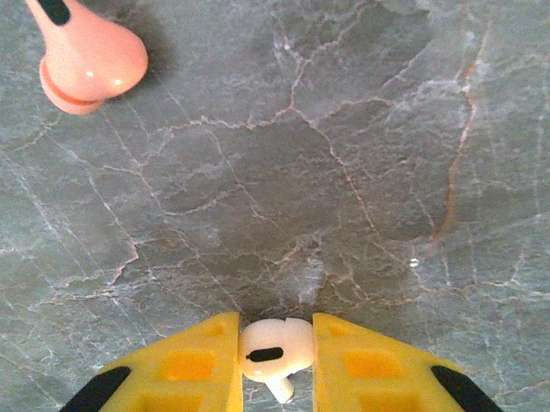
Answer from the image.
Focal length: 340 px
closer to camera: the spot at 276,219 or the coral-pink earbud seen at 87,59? The coral-pink earbud seen at 87,59
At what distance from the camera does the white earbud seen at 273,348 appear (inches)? 3.2 inches
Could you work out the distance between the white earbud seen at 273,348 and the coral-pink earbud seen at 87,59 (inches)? 2.9 inches
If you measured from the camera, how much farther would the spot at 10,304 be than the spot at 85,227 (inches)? 0.8 inches
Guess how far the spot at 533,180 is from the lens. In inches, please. 2.6 inches
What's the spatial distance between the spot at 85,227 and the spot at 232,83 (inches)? 2.3 inches
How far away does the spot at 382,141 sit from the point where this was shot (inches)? 2.7 inches
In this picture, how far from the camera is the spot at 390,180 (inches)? 2.8 inches
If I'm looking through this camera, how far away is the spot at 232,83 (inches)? 2.7 inches
